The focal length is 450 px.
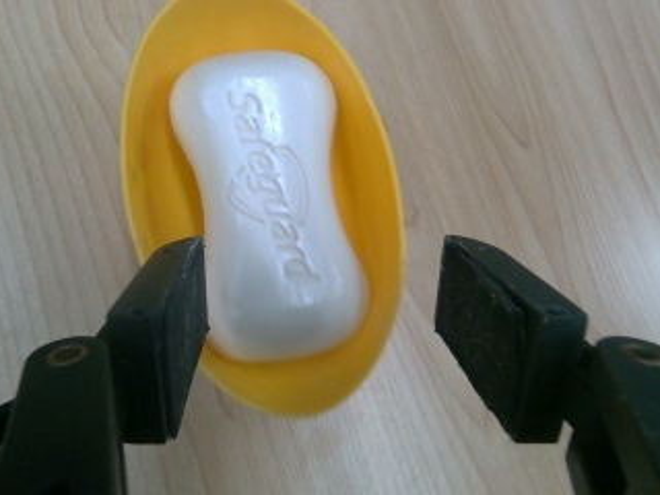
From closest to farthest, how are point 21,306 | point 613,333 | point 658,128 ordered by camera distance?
point 21,306 → point 613,333 → point 658,128

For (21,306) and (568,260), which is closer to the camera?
(21,306)

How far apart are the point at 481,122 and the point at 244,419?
0.527 ft

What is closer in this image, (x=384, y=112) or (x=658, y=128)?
(x=384, y=112)

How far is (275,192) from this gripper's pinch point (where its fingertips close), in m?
0.044

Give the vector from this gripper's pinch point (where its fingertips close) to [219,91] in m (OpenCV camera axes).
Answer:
(-0.035, -0.058, 0.033)

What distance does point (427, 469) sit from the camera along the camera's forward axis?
0.577ft

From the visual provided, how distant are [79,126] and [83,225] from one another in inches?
1.61

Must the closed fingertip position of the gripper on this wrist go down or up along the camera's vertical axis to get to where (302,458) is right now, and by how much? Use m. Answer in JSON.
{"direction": "down", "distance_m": 0.073}

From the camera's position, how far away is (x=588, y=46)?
0.734 ft

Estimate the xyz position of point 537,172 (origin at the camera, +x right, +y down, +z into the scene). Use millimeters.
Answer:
(91, -33, 207)

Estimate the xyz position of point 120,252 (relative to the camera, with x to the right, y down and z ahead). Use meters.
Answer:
(-0.081, 0.002, 0.166)

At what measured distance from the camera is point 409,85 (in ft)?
0.664

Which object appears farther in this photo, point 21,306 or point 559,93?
point 559,93

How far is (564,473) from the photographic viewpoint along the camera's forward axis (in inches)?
7.33

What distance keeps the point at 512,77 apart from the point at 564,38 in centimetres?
3.6

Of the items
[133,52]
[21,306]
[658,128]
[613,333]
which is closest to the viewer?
[21,306]

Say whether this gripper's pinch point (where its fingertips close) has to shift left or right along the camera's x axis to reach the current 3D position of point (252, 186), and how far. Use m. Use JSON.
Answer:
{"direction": "left", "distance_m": 0.023}

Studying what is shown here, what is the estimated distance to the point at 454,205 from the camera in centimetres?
19.6

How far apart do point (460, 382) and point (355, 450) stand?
50 millimetres

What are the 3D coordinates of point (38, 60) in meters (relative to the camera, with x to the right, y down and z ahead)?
(-0.119, -0.076, 0.171)

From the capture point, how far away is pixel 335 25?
7.90 inches

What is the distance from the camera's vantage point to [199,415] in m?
0.163

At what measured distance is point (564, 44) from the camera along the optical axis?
0.727 ft

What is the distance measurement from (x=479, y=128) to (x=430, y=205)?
4.4cm

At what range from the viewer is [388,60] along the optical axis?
0.665 feet

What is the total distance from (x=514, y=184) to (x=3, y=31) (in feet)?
0.738
